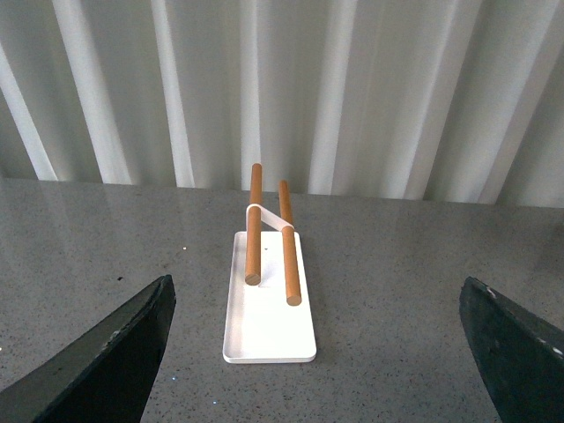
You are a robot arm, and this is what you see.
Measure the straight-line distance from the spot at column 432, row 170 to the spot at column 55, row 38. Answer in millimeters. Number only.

761

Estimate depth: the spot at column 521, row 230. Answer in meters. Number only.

0.657

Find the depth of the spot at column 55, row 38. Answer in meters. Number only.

0.617

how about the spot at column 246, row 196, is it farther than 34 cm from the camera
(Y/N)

Y

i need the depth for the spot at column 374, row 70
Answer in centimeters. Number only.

61.3

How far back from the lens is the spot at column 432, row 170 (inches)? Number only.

29.2

